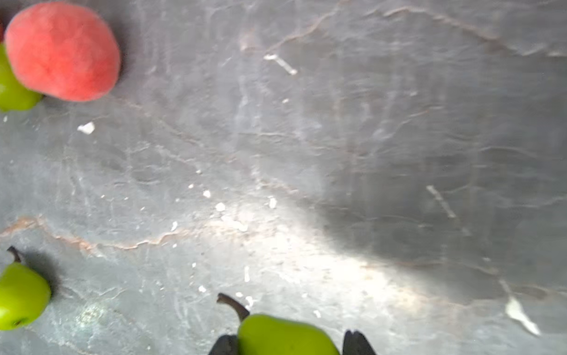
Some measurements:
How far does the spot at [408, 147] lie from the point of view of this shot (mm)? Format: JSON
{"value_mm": 123}

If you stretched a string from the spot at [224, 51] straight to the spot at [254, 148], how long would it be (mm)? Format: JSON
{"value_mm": 43}

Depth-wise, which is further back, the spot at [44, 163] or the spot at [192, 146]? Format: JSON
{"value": "spot at [44, 163]"}

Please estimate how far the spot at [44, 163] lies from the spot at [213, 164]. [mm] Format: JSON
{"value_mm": 115}

